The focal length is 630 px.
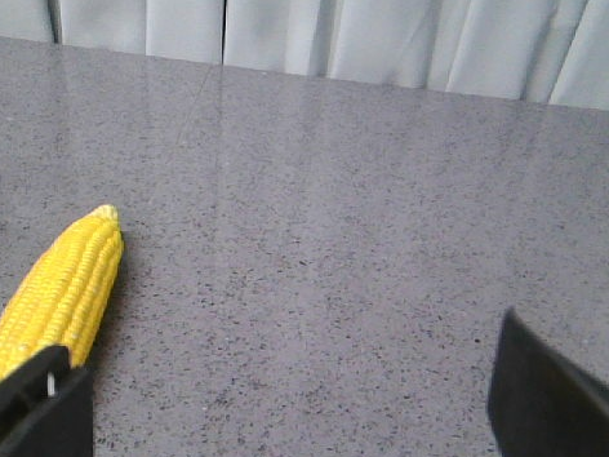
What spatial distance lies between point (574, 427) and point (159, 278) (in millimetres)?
363

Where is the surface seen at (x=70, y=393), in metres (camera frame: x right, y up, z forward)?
(-0.039, -0.027, 0.104)

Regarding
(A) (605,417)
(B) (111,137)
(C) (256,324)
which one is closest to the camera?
(A) (605,417)

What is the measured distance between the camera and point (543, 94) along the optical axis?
0.774 meters

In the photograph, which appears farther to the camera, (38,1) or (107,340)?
(38,1)

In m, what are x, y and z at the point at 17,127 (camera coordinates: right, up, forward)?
(-0.262, 0.092, 0.569)

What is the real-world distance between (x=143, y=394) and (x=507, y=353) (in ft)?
0.906

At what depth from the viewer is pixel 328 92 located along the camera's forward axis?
28.46 inches

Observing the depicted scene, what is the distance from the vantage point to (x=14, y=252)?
429 mm

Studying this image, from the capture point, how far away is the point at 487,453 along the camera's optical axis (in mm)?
346

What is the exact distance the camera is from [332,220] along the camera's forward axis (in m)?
0.509

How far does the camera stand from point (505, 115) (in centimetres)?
72.9

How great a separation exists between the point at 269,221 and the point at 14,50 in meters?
0.416

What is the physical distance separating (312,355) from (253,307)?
0.053m

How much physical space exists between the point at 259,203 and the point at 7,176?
0.204 metres

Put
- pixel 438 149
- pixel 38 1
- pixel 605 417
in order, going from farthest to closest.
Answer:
1. pixel 38 1
2. pixel 438 149
3. pixel 605 417

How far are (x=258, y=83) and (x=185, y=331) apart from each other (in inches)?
15.84

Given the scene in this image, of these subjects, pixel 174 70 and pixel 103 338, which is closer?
pixel 103 338

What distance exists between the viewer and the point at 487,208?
554 mm

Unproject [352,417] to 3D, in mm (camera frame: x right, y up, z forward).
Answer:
(26, -103, 353)

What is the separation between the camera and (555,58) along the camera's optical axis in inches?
29.53

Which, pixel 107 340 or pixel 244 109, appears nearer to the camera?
pixel 107 340

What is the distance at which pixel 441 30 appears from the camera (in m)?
0.730
